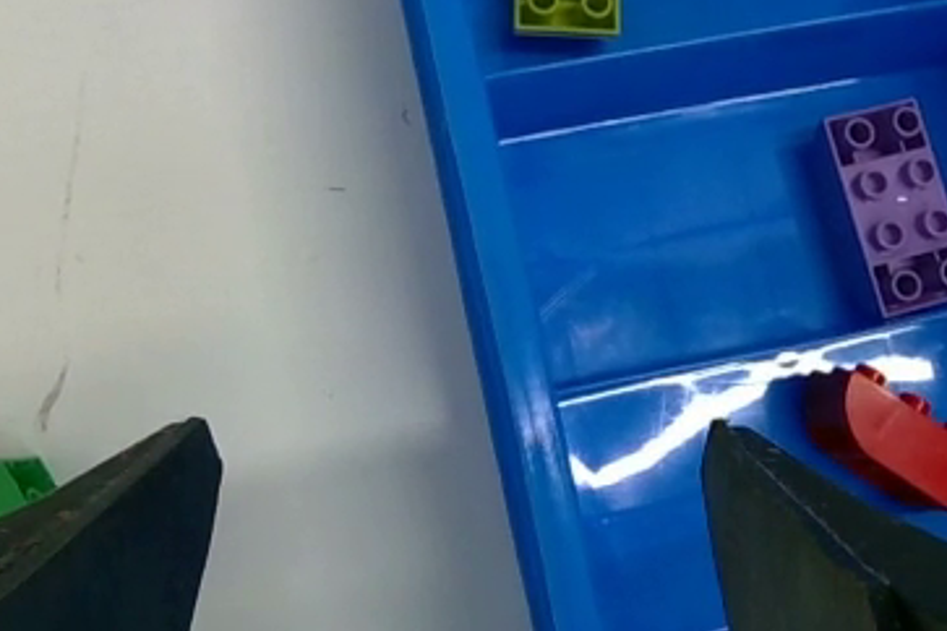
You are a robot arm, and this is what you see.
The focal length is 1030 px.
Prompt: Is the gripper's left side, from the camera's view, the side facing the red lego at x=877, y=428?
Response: no

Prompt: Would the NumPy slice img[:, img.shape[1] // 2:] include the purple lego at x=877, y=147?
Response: yes

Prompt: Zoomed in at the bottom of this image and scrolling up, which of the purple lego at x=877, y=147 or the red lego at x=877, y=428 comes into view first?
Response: the red lego

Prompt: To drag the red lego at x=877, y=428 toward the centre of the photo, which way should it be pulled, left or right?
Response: left

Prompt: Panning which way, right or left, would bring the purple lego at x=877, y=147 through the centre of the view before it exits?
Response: right

